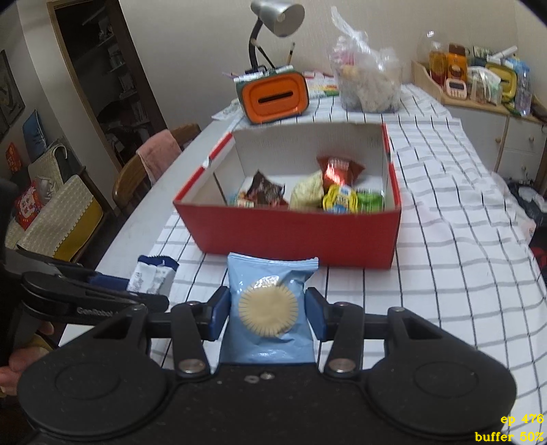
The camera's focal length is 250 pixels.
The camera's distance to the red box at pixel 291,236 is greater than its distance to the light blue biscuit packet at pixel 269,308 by 16.8 cm.
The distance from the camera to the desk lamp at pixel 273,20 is 56.8 cm.
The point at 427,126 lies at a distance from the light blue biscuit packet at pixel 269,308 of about 65.4 cm.
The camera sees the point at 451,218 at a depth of 32.1 cm.
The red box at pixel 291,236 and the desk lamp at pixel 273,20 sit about 69.6 cm from each other.
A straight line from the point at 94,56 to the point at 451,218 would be 388.8 cm long.
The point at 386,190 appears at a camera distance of 32.9 cm.
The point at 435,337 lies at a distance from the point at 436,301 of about 24.0 cm.
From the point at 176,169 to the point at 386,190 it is 52.0 cm.
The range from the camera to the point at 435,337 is 6.5 cm.
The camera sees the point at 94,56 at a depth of 213.0 cm.
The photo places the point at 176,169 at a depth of 63.3 cm.
